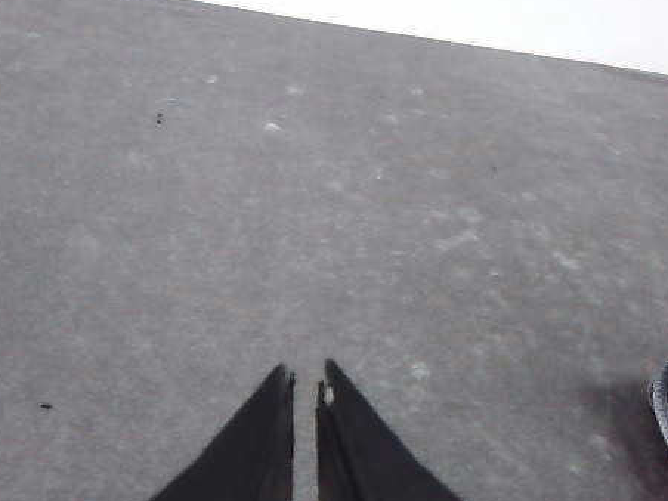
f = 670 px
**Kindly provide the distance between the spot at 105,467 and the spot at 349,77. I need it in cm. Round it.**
43

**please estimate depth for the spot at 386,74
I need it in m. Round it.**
0.61

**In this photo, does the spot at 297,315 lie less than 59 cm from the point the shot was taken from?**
Yes

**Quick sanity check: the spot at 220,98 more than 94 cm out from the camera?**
No

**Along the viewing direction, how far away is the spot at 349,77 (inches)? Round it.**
23

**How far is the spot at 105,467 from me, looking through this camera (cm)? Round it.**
23

